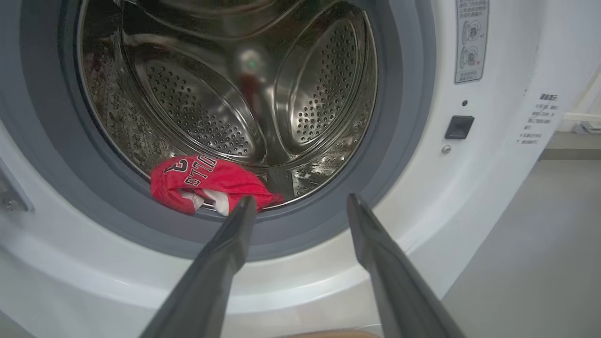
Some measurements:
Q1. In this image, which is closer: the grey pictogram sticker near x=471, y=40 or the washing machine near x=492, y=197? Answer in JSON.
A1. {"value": "grey pictogram sticker"}

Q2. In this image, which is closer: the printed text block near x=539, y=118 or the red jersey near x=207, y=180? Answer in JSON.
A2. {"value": "printed text block"}

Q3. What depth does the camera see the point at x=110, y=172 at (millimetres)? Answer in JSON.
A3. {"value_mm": 221}

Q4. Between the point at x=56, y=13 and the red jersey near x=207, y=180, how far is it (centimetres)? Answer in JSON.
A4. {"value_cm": 18.9}

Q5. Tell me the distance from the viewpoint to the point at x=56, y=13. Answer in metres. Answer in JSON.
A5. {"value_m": 0.148}

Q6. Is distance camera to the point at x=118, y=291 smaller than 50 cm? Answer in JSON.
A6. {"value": true}

